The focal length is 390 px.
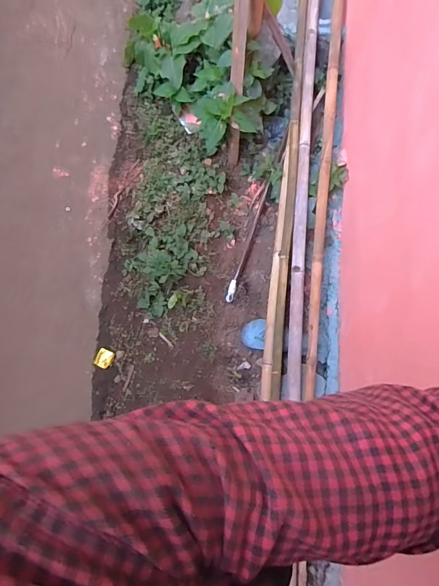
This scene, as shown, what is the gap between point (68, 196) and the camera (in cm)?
155.9

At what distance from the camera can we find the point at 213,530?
157 mm

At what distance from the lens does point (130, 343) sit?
141.5 cm

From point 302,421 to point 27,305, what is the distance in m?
1.47

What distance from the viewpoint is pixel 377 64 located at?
121.1 cm

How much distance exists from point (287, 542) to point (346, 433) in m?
0.06

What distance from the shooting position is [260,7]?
1.30 meters

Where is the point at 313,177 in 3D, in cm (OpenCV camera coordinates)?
(35.2, -43.2, 145.6)

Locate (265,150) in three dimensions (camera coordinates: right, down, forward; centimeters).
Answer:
(18.7, -58.4, 159.0)

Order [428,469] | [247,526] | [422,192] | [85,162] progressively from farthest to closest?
[85,162] → [422,192] → [428,469] → [247,526]

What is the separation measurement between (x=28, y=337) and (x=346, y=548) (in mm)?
1472

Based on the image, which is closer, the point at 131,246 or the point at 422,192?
the point at 422,192

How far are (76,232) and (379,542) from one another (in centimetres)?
152.3

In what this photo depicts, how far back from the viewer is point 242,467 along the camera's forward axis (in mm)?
174

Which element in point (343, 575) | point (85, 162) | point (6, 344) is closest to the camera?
point (343, 575)

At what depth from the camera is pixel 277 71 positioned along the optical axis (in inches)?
65.44

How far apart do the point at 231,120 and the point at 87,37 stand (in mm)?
944

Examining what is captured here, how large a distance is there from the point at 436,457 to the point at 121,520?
0.526 ft

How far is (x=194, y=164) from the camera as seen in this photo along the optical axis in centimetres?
156.2

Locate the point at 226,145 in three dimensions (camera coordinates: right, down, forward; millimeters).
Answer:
(30, -585, 1546)

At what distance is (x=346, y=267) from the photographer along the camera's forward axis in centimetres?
132.2

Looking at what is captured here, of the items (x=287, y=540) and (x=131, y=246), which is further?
(x=131, y=246)

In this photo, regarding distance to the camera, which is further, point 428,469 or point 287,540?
point 428,469
